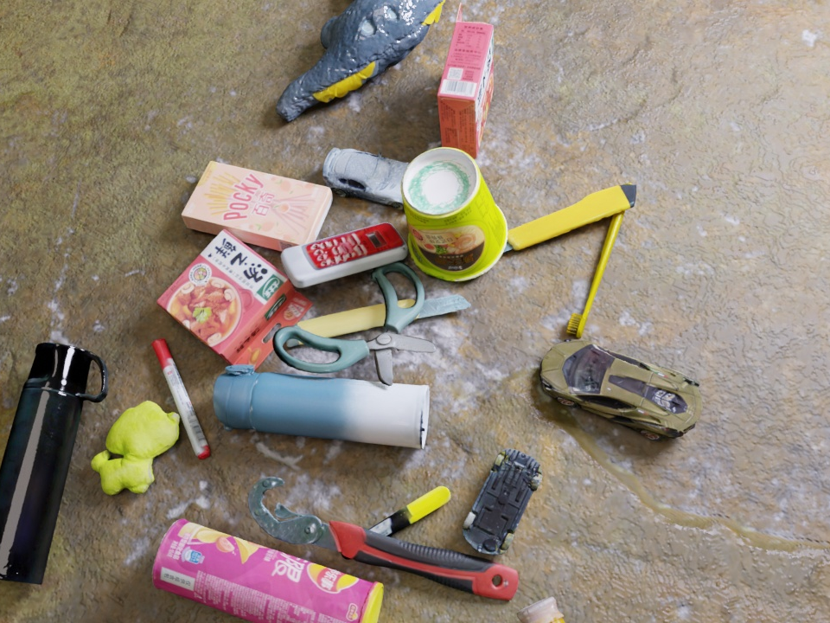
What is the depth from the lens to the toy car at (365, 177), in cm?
91.6
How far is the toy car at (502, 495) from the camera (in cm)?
76.7
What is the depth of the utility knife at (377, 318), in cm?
86.1
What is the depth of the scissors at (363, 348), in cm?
83.8
